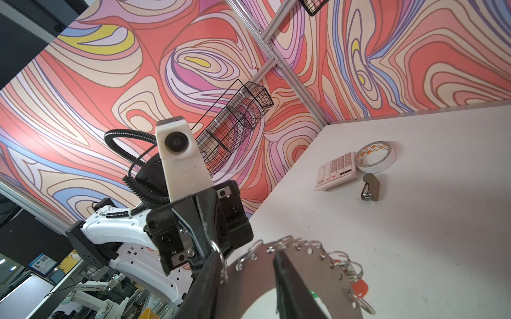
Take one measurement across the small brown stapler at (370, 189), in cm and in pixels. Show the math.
True size ~ 6.1 cm
Opposite edges: (369, 200), (372, 174)
Size in pixels = sqrt((372 - 369)**2 + (200 - 174)**2) = 26 px
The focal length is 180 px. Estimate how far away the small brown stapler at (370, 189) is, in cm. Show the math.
Distance = focal length * true size / size in pixels = 180 * 6.1 / 26 = 42.2 cm
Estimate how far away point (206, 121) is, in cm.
74.7
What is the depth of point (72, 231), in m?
0.345
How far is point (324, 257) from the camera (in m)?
0.118
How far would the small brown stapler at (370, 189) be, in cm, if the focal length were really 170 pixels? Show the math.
Distance = focal length * true size / size in pixels = 170 * 6.1 / 26 = 39.9 cm
